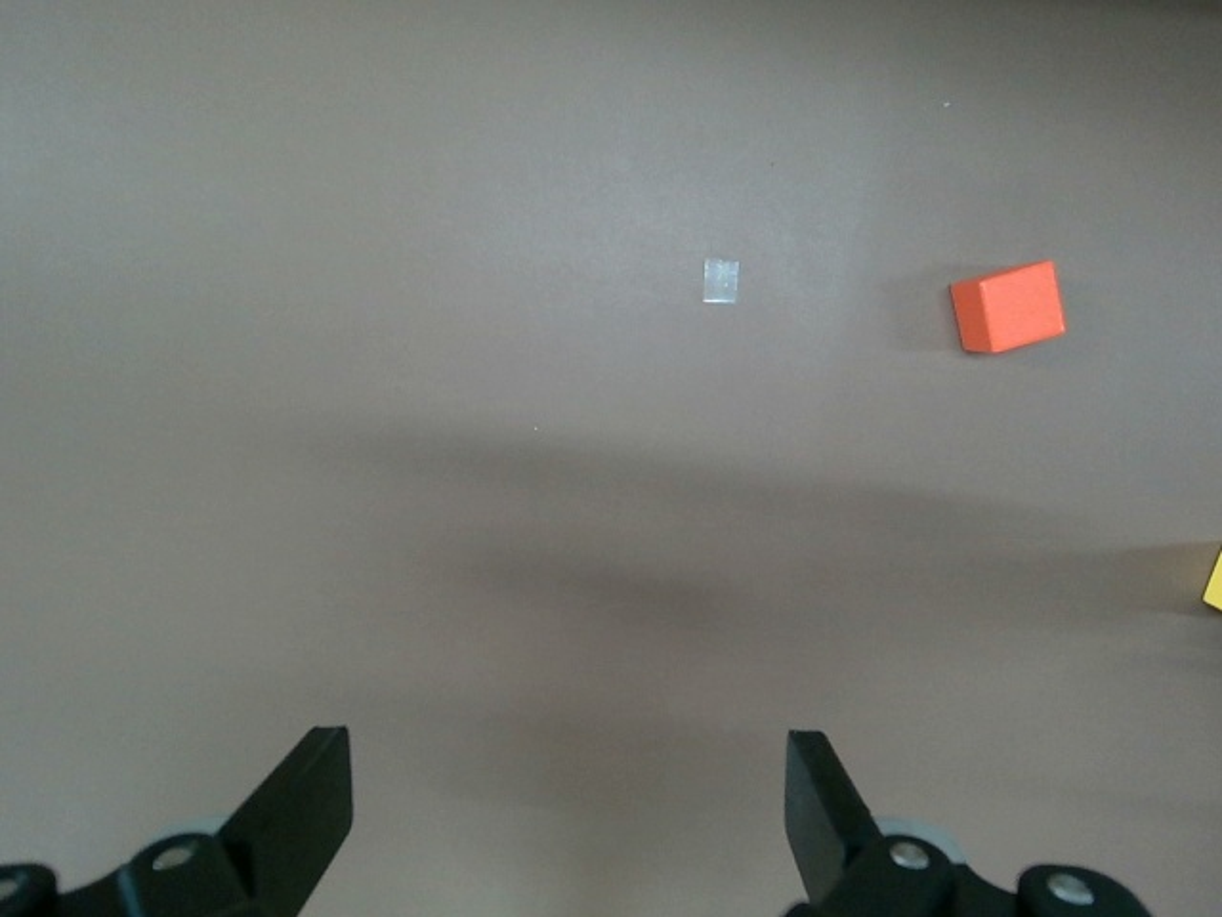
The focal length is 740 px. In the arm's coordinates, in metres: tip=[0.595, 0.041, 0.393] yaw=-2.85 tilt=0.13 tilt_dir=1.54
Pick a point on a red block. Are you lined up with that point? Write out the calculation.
Red block: pixel (1007, 310)
Spot straight below the gripper: (624, 439)
Offset right in the image ≈ 0.252 m
Offset up in the image ≈ 0.088 m
Image right, in the arm's axes = (cos(yaw), sin(yaw)) = (cos(-2.85), sin(-2.85)) = (-0.958, -0.287)
Image up, in the arm's axes = (-sin(yaw), cos(yaw)) = (0.287, -0.958)
Move = offset right × image right + offset up × image up = 0.252 × (-0.958, -0.287) + 0.088 × (0.287, -0.958) = (-0.216, -0.157) m
Goal = tip + move = (0.595, 0.041) + (-0.216, -0.157) = (0.379, -0.116) m
Length of the move = √((-0.216)² + (-0.157)²) = 0.267 m
Lined up (within 0.02 m)? 0.267 ≥ 0.02, so no
